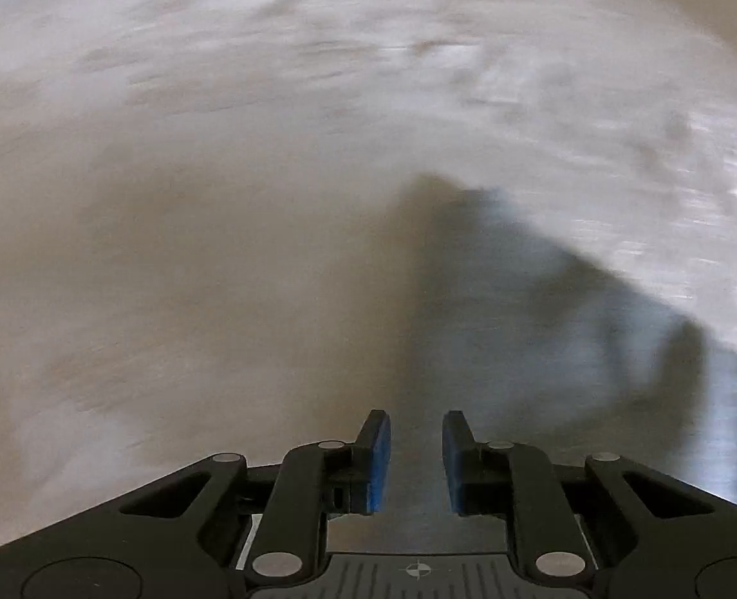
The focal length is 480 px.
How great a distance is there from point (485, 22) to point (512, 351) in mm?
358

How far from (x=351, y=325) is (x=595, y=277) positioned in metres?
0.156

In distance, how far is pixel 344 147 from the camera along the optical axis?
0.972 ft

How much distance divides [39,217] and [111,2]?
270 millimetres

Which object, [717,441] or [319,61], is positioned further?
[319,61]

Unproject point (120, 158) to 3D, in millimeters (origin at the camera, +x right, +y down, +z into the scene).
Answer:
(-160, -90, 268)

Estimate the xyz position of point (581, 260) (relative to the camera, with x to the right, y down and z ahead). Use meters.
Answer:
(0.133, -0.025, 0.279)

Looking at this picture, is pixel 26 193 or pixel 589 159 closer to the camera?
pixel 26 193

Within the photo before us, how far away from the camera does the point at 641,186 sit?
1.075ft

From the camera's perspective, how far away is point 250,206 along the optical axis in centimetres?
26.4

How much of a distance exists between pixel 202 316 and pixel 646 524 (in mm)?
213

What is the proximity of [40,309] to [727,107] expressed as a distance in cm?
72.3

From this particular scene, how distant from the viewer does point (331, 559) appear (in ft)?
0.207

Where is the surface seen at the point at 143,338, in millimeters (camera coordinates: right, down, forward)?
(-113, 18, 220)

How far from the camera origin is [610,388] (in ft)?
0.782

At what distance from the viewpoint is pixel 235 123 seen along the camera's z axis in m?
0.294

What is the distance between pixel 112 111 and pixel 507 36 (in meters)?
0.364

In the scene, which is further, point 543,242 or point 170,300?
point 543,242

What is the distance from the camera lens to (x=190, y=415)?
207 millimetres

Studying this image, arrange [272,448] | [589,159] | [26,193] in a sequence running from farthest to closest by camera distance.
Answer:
1. [589,159]
2. [26,193]
3. [272,448]

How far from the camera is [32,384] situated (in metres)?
0.198

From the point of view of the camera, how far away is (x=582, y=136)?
34.7 cm

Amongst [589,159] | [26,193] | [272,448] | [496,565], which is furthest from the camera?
[589,159]
